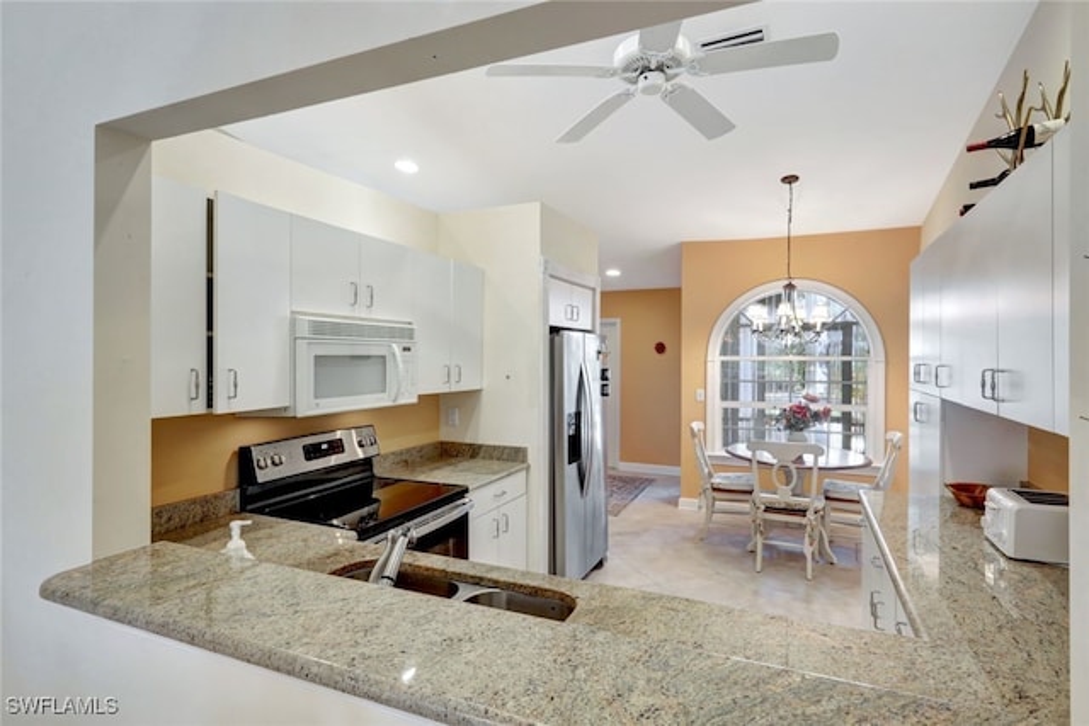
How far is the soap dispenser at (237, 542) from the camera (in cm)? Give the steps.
Opposite edges: (237, 519), (237, 558)
Actual span ~ 10.1 cm
Apparent span = 558 - 519 = 39 px
Focal length ~ 540 px
Distance = focal length * actual span / apparent span = 540 * 10.1 / 39 = 139.8 cm
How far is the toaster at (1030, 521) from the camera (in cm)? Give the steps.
Opposite edges: (981, 525), (1069, 525)
Actual span ~ 28.0 cm
Apparent span = 1069 - 981 = 88 px
Distance = focal length * actual span / apparent span = 540 * 28.0 / 88 = 171.8 cm
